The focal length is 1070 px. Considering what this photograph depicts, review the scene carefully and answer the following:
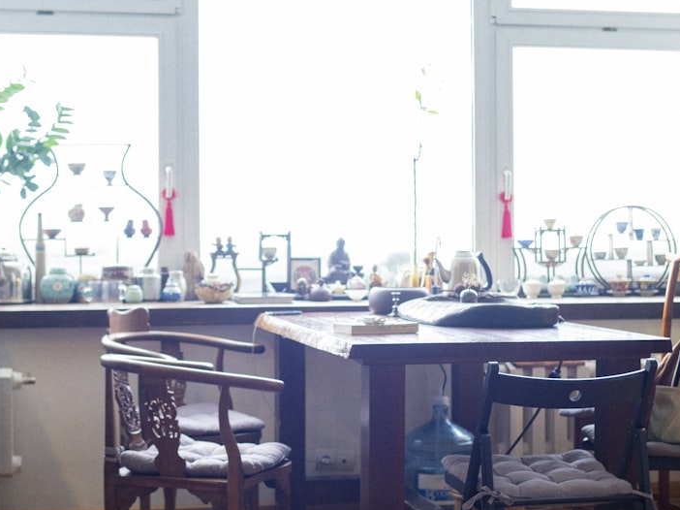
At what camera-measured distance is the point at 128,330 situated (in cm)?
368

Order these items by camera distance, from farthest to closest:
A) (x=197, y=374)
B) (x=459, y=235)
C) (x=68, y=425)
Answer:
1. (x=459, y=235)
2. (x=68, y=425)
3. (x=197, y=374)

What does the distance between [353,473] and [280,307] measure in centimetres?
79

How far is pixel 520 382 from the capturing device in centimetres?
261

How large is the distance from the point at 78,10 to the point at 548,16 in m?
2.20

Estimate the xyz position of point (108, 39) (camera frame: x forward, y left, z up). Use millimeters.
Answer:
(4722, 1035, 965)

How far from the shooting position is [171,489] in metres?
3.10

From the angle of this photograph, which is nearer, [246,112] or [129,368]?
[129,368]

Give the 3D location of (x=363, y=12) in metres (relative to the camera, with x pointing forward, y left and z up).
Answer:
(4.97, -0.11, 1.14)

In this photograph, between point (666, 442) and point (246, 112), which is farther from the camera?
point (246, 112)

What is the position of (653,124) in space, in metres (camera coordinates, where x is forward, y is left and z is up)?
(5.25, -1.54, 0.64)

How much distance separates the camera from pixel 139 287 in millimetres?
4601

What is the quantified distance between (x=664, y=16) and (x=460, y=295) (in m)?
2.27

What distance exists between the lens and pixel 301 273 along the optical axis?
4.78 metres

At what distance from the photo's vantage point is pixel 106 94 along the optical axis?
15.5 feet

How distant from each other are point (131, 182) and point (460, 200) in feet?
5.05

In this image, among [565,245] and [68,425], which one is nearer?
[68,425]

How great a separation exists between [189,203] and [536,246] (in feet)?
5.44

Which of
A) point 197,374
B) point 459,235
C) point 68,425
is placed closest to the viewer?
point 197,374

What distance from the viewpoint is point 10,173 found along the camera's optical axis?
14.3 feet

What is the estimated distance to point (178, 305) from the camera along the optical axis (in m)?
4.42

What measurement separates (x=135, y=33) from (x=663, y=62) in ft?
8.45

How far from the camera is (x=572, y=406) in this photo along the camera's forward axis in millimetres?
2611
